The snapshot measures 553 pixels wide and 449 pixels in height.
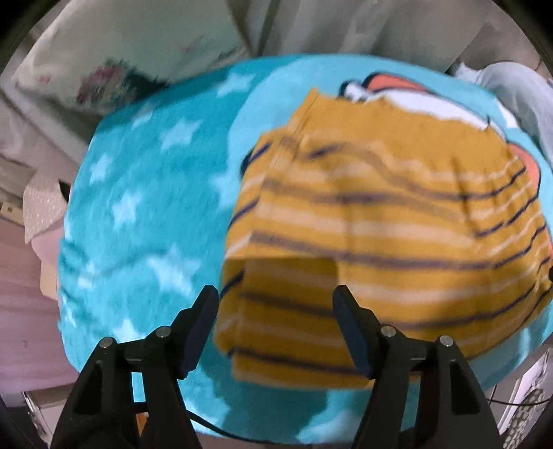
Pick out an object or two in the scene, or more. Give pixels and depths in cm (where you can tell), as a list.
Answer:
- teal cartoon blanket (145,193): 20.8 cm
- small mustard-yellow sweater (380,214): 14.7 cm
- floral pillow (114,51)

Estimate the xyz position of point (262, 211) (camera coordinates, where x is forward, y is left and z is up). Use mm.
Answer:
(158, 9, 16)

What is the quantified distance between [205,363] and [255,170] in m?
0.18

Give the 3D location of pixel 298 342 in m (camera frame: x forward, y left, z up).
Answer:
(0.132, -0.016, -0.075)

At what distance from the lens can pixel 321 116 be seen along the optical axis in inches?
6.78

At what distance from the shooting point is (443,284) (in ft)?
0.42

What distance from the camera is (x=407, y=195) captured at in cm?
15.2

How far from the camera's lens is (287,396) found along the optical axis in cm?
14.3

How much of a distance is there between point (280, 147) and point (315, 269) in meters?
0.11

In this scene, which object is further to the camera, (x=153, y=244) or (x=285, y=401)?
(x=153, y=244)

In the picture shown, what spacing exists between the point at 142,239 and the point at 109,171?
14.1cm

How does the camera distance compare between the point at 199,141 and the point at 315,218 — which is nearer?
the point at 315,218

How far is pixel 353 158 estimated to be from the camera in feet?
0.52

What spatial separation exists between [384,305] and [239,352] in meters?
0.11

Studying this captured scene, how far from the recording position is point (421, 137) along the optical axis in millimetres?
171

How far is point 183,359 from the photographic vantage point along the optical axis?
0.205ft

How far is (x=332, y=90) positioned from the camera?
0.21 m

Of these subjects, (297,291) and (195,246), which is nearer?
(297,291)
